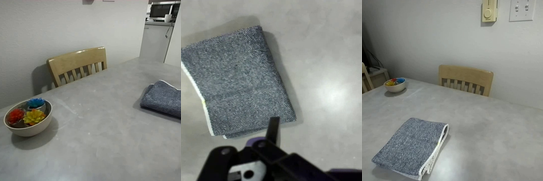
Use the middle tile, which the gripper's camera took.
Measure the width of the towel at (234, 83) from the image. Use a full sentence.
In reality, the towel at (234, 83) is 8.0 inches wide.
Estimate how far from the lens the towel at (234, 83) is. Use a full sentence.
The camera sees the towel at (234, 83) at a depth of 18.9 inches.
